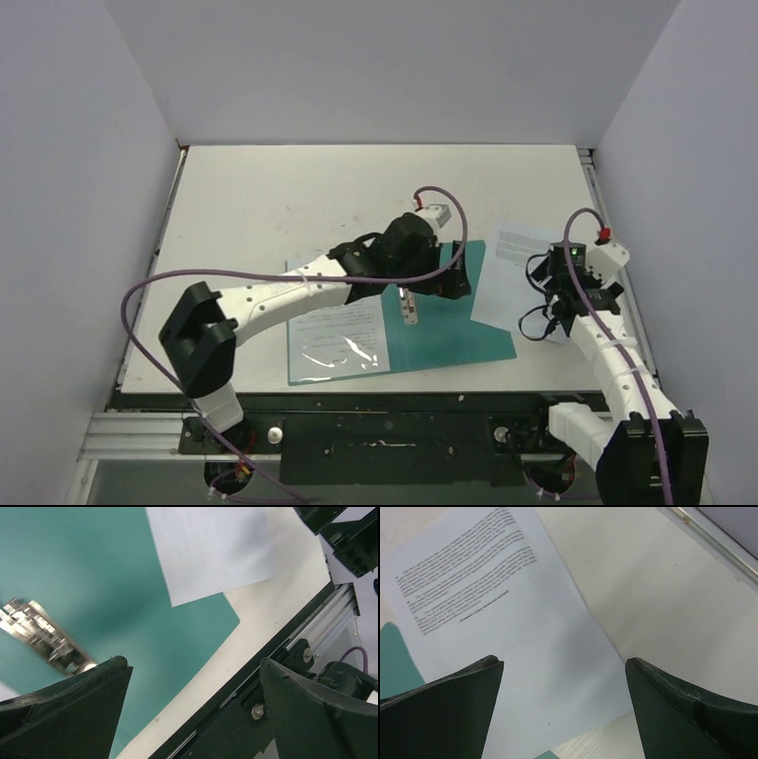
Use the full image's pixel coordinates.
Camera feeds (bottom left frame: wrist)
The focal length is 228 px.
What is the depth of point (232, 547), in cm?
35.2
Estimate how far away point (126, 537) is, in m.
0.27
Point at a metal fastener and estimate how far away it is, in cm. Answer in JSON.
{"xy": [42, 633], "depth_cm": 23.6}
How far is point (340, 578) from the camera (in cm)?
53.6
